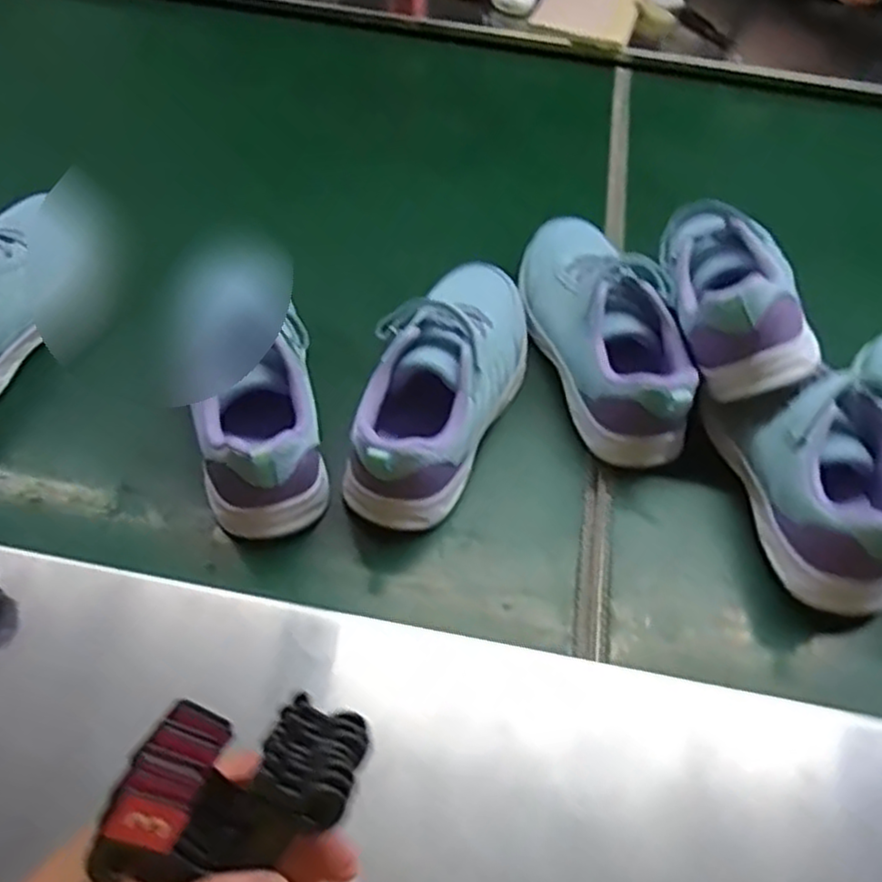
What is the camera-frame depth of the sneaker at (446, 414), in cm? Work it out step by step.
Opposite edges: (473, 263), (404, 531)
True span across the line of sight ~ 19.9 cm
Apparent span = sqrt((473 - 404)**2 + (531 - 263)**2) = 277 px
Focal length ~ 730 px
Depth = focal length * true span / apparent span = 730 * 19.9 / 277 = 52.4 cm
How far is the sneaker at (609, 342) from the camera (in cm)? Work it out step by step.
Opposite edges: (563, 216), (661, 465)
True span across the line of sight ~ 20.7 cm
Apparent span = sqrt((661 - 563)**2 + (465 - 216)**2) = 268 px
Depth = focal length * true span / apparent span = 730 * 20.7 / 268 = 56.4 cm
